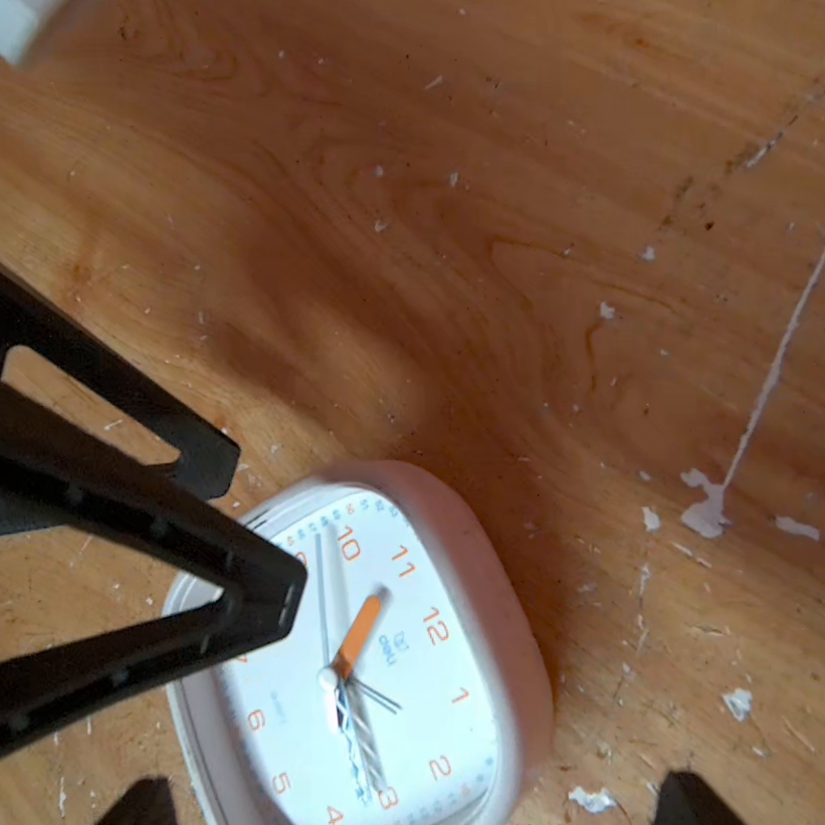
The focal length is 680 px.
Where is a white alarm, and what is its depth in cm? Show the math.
Position in the image: (369, 738)
Edges: (185, 757), (523, 612)
Span in the image = √((523 − 185)² + (757 − 612)²) = 368 px
Physical span ≈ 11.1 cm
Depth = focal length × physical span ÷ span in the image = 680 × 11.1 ÷ 368 = 20.5 cm
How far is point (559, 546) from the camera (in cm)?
19.1
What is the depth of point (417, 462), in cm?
21.1
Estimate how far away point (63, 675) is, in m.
0.110
